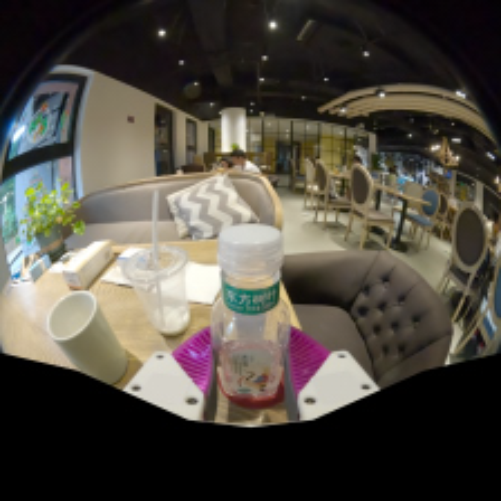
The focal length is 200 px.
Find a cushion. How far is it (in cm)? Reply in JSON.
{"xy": [215, 206], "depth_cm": 111.7}
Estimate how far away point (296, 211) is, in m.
3.613
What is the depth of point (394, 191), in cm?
200.5
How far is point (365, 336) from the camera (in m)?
0.516
